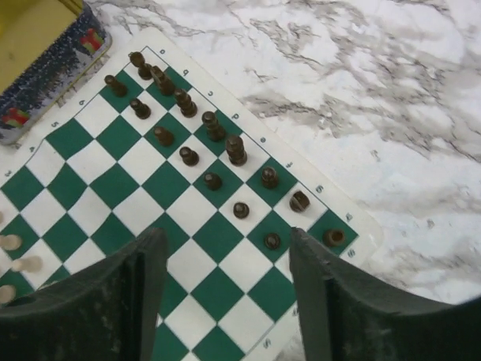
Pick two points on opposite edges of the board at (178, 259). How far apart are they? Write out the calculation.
True size ≈ 33.7 cm
Edges: (32, 129), (280, 350)
Apparent size = √((280 - 32)² + (350 - 129)²) = 332 px
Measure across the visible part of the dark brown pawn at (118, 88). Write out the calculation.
True size ≈ 2.8 cm
Edges: (106, 76), (125, 95)
Apparent size = √((125 - 106)² + (95 - 76)²) = 27 px
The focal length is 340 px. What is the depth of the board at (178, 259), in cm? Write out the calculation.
Distance = focal length × true size / apparent size = 340 × 33.7 / 332 = 34.5 cm
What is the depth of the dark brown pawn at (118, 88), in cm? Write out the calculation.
Distance = focal length × true size / apparent size = 340 × 2.8 / 27 = 35.3 cm
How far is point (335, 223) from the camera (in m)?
0.32
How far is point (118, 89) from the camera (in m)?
0.36
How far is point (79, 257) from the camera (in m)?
0.34
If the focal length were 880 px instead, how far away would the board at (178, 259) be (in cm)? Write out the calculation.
Distance = focal length × true size / apparent size = 880 × 33.7 / 332 = 89.3 cm
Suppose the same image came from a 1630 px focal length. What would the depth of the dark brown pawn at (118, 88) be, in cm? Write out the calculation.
Distance = focal length × true size / apparent size = 1630 × 2.8 / 27 = 169.0 cm
